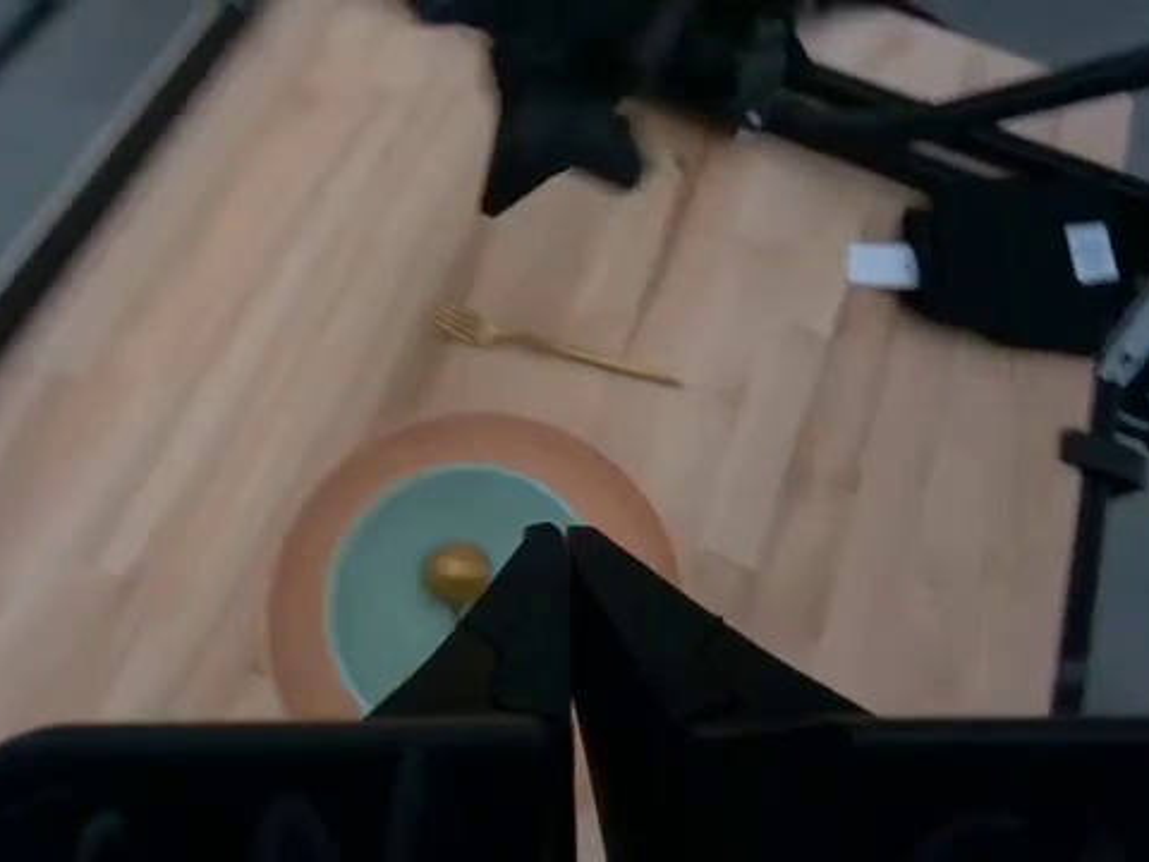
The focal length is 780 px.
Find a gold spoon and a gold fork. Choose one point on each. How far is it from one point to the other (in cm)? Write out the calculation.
Gold spoon: at (458, 571), depth ≈ 45.7 cm
Gold fork: at (463, 324), depth ≈ 55.8 cm
Gap across the image ≈ 16.0 cm
Depth gap = 55.8 - 45.7 = 10.1 cm
Distance = sqrt(gap across the image^2 + depth gap^2) = sqrt(16.0^2 + 10.1^2) = 18.9 cm
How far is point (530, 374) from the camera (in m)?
0.55
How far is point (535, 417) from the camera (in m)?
0.54
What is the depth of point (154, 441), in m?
0.51
